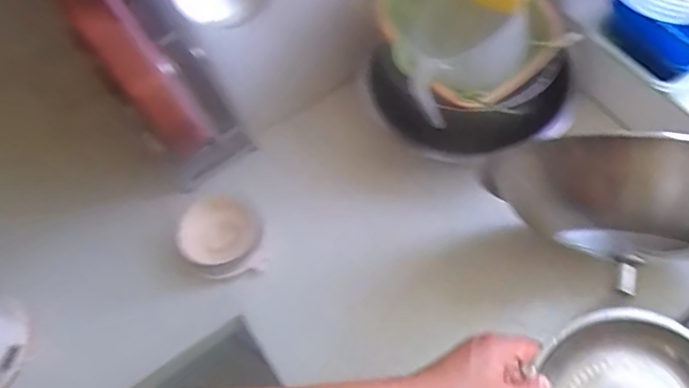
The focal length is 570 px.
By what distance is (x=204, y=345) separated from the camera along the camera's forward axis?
0.773m

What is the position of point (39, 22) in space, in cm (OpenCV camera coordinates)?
(-46.1, -26.4, 94.7)

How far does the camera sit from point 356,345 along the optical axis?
80.0cm

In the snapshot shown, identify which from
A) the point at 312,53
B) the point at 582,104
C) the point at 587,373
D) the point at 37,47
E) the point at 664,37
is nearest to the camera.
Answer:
the point at 587,373

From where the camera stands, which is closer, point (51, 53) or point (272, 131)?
point (272, 131)

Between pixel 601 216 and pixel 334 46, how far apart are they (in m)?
0.450

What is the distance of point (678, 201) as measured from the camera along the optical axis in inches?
20.17

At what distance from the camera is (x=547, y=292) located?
70.9 cm

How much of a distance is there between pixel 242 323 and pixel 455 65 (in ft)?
1.421

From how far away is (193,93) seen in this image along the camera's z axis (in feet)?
2.488

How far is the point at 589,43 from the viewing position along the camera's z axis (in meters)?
0.696

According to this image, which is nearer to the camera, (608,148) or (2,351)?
(608,148)

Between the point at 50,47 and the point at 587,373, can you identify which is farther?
the point at 50,47

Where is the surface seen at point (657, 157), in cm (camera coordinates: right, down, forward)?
(29.6, -3.4, 49.9)

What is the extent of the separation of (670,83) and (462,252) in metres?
0.347

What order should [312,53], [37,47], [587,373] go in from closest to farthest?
[587,373]
[312,53]
[37,47]

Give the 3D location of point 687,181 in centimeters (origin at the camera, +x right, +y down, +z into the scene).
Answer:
(32.7, -1.2, 49.9)

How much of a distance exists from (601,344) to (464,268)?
302mm

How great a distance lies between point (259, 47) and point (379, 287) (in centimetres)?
36.8

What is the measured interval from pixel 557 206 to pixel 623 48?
0.274 meters

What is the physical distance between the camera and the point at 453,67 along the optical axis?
651 mm

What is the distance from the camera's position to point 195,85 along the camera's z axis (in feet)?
2.469

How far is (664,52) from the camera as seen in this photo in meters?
0.650
